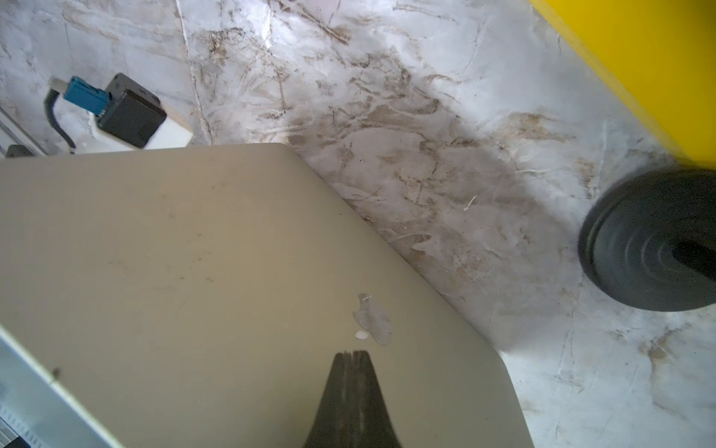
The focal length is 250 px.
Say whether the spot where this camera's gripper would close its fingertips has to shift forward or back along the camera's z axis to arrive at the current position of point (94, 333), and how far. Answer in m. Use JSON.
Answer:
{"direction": "back", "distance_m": 0.030}

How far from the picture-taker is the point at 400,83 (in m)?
0.23

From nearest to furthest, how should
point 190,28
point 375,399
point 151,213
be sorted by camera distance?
point 375,399 < point 151,213 < point 190,28

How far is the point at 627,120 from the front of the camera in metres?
0.20

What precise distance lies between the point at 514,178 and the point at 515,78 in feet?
0.26

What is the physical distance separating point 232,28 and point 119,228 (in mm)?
245

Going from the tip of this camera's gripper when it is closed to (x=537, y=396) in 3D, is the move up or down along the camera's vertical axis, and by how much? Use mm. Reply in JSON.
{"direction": "down", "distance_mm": 121}

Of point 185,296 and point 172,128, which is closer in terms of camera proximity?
point 185,296

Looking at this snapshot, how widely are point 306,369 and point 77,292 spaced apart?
0.237ft

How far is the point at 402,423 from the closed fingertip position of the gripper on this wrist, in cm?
4.1

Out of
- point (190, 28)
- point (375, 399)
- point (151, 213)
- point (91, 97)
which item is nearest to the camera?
point (375, 399)

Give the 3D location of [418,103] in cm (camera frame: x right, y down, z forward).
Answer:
(6.0, -10.2, 23.0)

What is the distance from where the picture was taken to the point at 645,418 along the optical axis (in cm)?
24.7

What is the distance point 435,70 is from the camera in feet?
0.73

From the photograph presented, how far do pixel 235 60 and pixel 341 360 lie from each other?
0.28 metres

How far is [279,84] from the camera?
9.87 inches

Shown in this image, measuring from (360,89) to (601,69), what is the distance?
194mm

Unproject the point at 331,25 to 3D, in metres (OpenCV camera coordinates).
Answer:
(-0.020, -0.169, 0.231)

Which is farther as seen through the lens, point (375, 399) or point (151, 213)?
point (151, 213)

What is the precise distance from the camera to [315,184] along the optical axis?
237 mm

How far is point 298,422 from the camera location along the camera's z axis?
0.266ft

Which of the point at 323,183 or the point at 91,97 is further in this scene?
the point at 323,183

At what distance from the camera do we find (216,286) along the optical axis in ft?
0.31

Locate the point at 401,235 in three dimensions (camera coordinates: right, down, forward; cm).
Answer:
(5.0, 1.3, 25.8)

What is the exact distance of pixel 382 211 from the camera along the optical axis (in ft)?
0.84

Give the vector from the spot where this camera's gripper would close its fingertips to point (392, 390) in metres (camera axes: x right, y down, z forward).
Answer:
(0.017, 0.021, 0.019)
